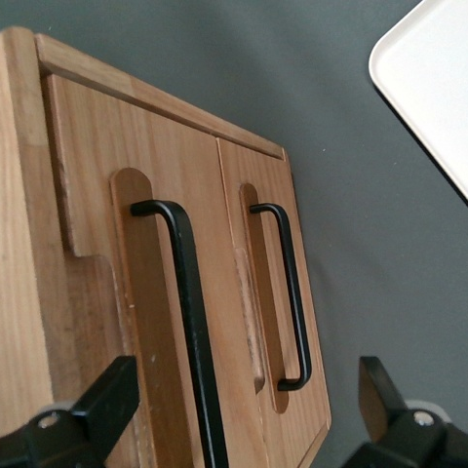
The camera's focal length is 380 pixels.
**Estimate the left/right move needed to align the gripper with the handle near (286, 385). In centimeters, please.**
Probably 2.5 centimeters to the right.

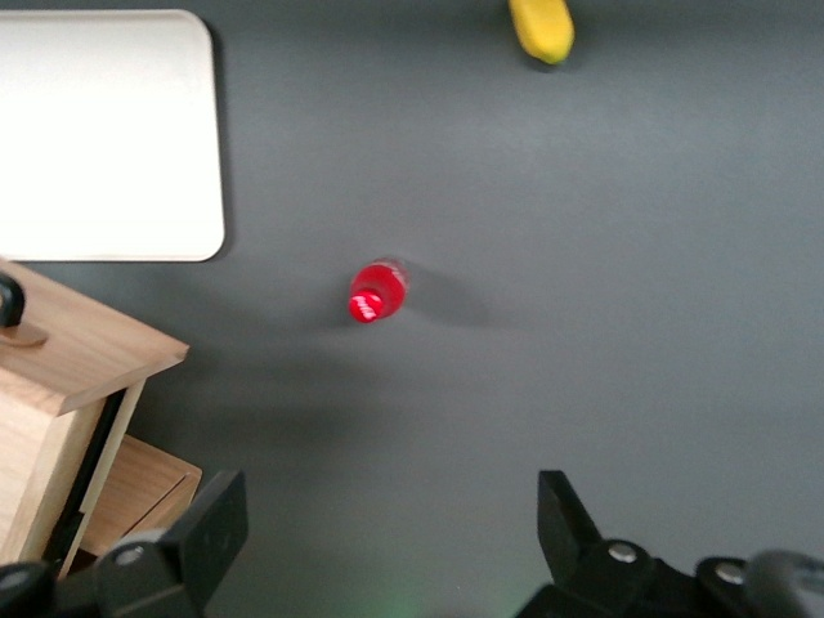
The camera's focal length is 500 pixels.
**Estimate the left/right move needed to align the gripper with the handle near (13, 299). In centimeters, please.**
Probably 26.4 centimeters to the left.

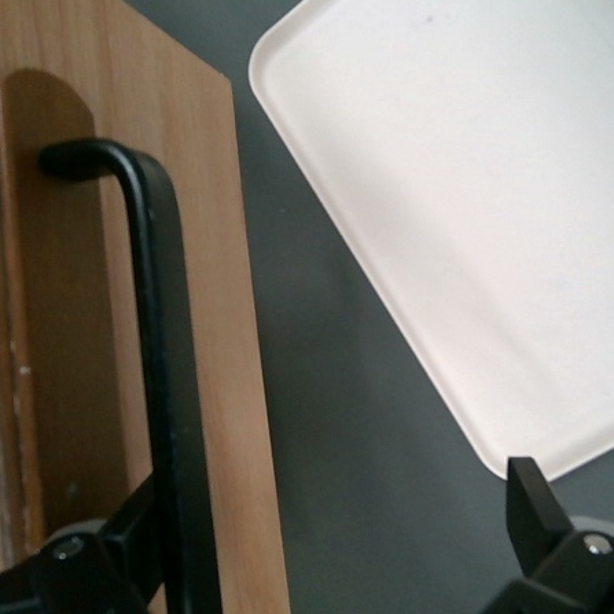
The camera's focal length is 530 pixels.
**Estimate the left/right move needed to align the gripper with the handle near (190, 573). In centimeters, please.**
Probably 3.3 centimeters to the left.

